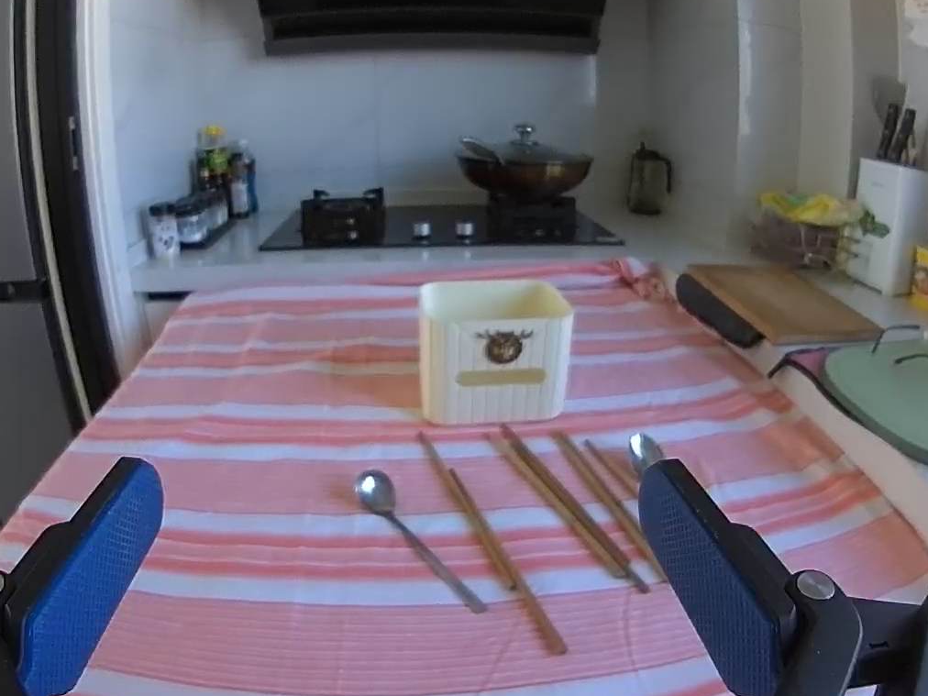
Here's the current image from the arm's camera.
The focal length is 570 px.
Measured from the camera, the closer of the cream rectangular bin at (497, 337) and the striped cloth at (283, 660) is the striped cloth.
The breadth of the cream rectangular bin at (497, 337) is about 16.1 cm.
The metal spoon at (375, 487) is at a depth of 48.8 cm.
